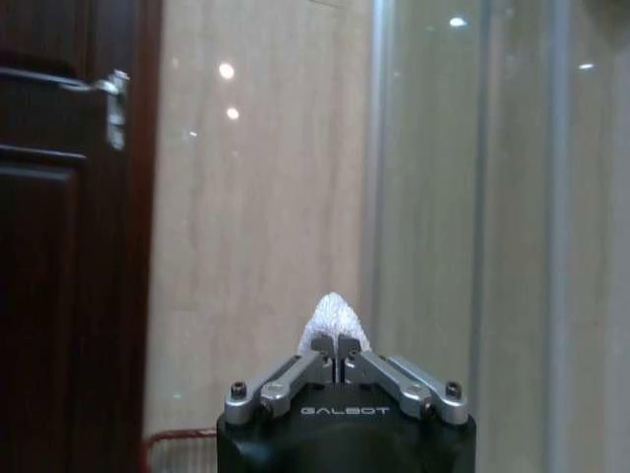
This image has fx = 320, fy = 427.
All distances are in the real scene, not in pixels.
pixel (132, 307)–pixel (163, 165) distance = 10.0 inches
pixel (206, 405)–pixel (82, 183) distance = 20.4 inches
pixel (272, 57)–pixel (359, 197) distance = 14.0 inches
